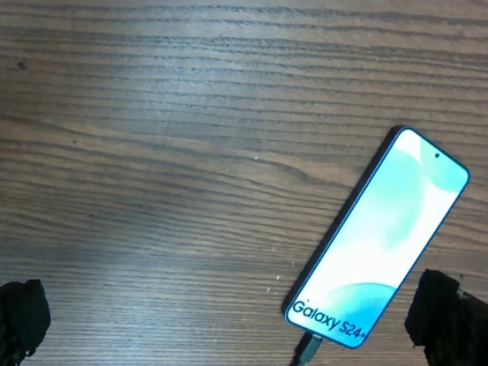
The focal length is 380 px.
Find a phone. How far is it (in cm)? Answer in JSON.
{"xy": [413, 183], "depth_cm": 25.7}
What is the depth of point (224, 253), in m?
0.244
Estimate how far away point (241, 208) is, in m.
0.239
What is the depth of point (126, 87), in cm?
20.5
